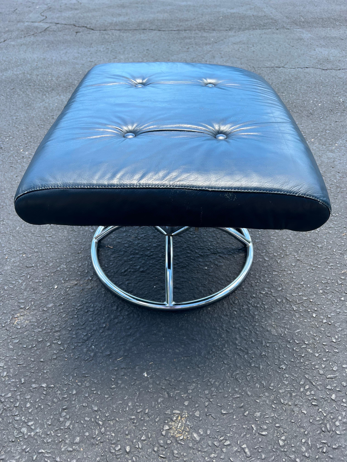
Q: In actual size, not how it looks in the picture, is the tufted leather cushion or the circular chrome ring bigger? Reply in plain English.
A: It'd be the tufted leather cushion.
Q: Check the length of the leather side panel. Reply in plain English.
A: Maybe 22.8 inches.
